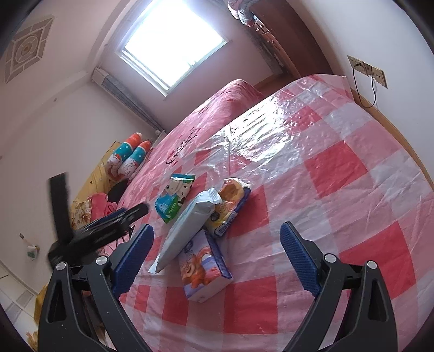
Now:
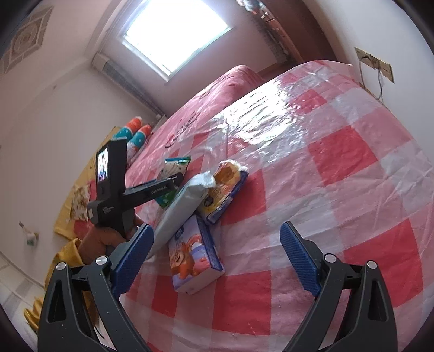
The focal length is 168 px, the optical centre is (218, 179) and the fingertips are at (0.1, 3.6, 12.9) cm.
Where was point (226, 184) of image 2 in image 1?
[231, 200]
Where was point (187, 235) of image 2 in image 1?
[196, 248]
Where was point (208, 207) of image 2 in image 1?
[214, 221]
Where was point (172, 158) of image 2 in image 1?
[176, 175]
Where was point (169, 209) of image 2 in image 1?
[178, 224]
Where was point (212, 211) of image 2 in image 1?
[219, 225]
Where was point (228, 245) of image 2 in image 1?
[235, 255]
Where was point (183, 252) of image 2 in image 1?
[194, 263]
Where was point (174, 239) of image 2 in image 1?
[184, 252]
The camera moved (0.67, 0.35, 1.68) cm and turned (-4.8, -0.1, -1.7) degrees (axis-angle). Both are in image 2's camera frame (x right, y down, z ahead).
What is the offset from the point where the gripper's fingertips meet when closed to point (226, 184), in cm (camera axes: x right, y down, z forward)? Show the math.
In image 1: (231, 200)
Lens distortion: small
Without the rotation = (231, 200) rotated by (4.8, 0.1, 1.7) degrees = (231, 186)
Parallax in x = 231 − 226 = 5 px, too small to triangulate
Estimated depth ≈ 19.3 cm
Right of the camera = (x − centre x) × depth / focal length = (226 − 218) × 19.3 / 168 = 0.9 cm
Down from the camera = (y − centre y) × depth / focal length = (184 − 179) × 19.3 / 168 = 0.6 cm
From the fingertips = (right, down, depth) − fingertips = (0.9, 0.6, 19.3) − (0.1, 3.6, 12.9) = (0.8, -3.0, 6.4) cm
If I closed now, would that point be between the fingertips? no
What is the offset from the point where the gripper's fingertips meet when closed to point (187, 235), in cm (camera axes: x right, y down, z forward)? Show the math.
In image 1: (196, 248)
Lens distortion: small
Without the rotation = (196, 248) rotated by (4.8, 0.1, 1.7) degrees = (195, 231)
Parallax in x = 195 − 187 = 8 px, too small to triangulate
Estimated depth ≈ 16.7 cm
Right of the camera ≈ -3.3 cm
Down from the camera ≈ 5.9 cm
From the fingertips = (right, down, depth) − fingertips = (-3.3, 5.9, 16.7) − (0.1, 3.6, 12.9) = (-3.4, 2.3, 3.8) cm
If I closed now, would that point be between the fingertips? no
